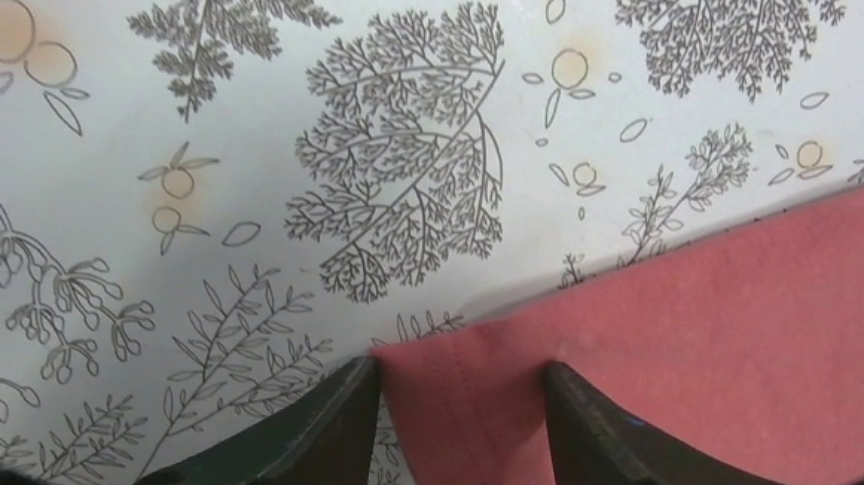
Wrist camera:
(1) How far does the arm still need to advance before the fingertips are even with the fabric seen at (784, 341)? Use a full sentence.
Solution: Projected onto the approach axis, the distance from the fingertips to the fabric seen at (784, 341) comes to 0.016 m.
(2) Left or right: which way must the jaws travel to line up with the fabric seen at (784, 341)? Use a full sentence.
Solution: To grasp the fabric seen at (784, 341), the jaws have to slide right.
